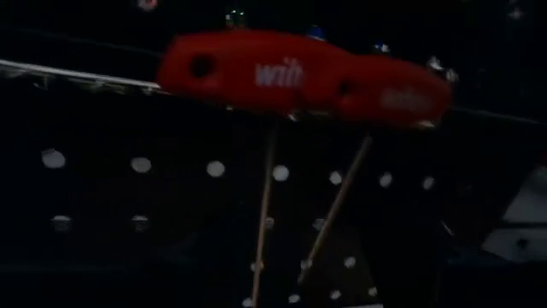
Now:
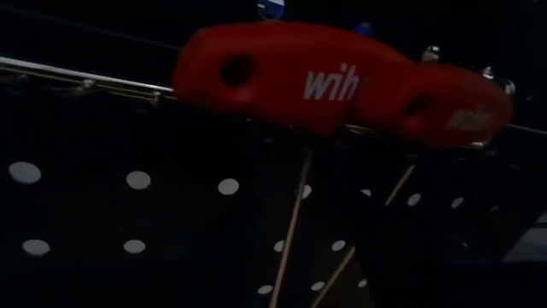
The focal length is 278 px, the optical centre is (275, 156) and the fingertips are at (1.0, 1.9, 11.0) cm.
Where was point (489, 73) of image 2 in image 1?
[440, 65]
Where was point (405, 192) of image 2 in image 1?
[374, 172]
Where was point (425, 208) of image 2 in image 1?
[399, 188]
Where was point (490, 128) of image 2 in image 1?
[429, 109]
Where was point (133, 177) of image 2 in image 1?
[136, 162]
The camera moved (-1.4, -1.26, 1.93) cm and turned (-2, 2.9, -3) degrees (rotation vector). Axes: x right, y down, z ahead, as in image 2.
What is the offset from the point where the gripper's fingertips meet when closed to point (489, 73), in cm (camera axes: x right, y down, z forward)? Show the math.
Match in image 1: (440, 65)
Lens distortion: small
Corrected for the turn = (440, 65) rotated by (2, -2.9, 3) degrees = (428, 65)
Parallax in x = 428 - 489 = -61 px
Pixels from centre = 428 - 275 = 153 px
Depth = (focal length × move right - pixels from centre × move ahead) / parallax = (278 × (-1.4) - 153 × 1.93) / (-61) = (-389.2 - 295.29) / (-61) = -684.49 / (-61) = 11.2 cm
Right of the camera = (x - centre x) × depth / focal length = (489 - 275) × 11.2 / 278 = 8.6 cm
Down from the camera = (y - centre y) × depth / focal length = (73 - 156) × 11.2 / 278 = -3.3 cm
From the fingertips = (right, down, depth) - fingertips = (8.6, -3.3, 11.2) - (1.0, 1.9, 11.0) = (7.6, -5.2, 0.2) cm
Between the fingers? no
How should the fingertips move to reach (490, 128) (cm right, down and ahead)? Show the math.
Match in image 1: (429, 109)
Lens distortion: small
Corrected for the turn = (429, 109) rotated by (2, -2.9, 3) degrees = (414, 108)
Parallax in x = 414 - 490 = -76 px
Pixels from centre = 414 - 275 = 139 px
Depth = (focal length × move right - pixels from centre × move ahead) / parallax = (278 × (-1.4) - 139 × 1.93) / (-76) = (-389.2 - 268.27) / (-76) = -657.47 / (-76) = 8.7 cm
Right of the camera = (x - centre x) × depth / focal length = (490 - 275) × 8.7 / 278 = 6.7 cm
Down from the camera = (y - centre y) × depth / focal length = (128 - 156) × 8.7 / 278 = -0.9 cm
From the fingertips = (right, down, depth) - fingertips = (6.7, -0.9, 8.7) - (1.0, 1.9, 11.0) = (5.7, -2.8, -2.3) cm
Between the fingers? no
